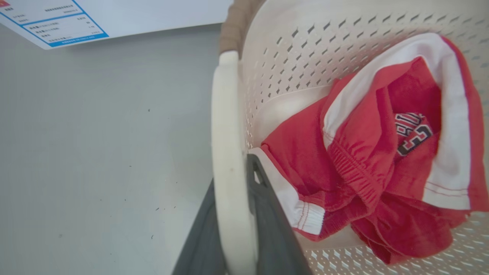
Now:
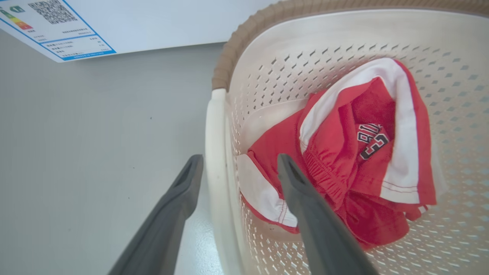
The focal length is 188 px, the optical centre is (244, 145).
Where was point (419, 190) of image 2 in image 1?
[470, 194]
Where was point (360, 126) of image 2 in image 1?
[396, 116]
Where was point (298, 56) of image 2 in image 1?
[324, 27]
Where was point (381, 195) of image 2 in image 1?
[423, 199]
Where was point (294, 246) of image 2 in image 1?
[313, 254]
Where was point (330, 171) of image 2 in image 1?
[364, 168]
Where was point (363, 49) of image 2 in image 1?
[402, 21]
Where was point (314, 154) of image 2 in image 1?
[343, 148]
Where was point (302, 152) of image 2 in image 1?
[327, 146]
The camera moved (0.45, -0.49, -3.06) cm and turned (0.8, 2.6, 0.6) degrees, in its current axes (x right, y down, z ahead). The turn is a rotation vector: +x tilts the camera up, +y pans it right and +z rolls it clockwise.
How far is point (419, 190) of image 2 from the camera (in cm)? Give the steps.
In image 1: (470, 194)
Lens distortion: too large to triangulate
Depth: about 18.2 cm
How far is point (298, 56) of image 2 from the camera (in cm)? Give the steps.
In image 1: (324, 27)
Lens distortion: small
With the camera's turn undone = (324, 27) rotated by (-0.8, -2.6, -0.6) degrees = (312, 32)
Disparity in y = 32 - 56 = -24 px
Pixels from centre = 32 - 145 = -113 px
Depth = (focal length * move down - pixels from centre * move ahead) / disparity = (188 * (-0.49) - (-113) * (-3.06)) / (-24) = (-92.12 - 345.78) / (-24) = -437.9 / (-24) = 18.2 cm
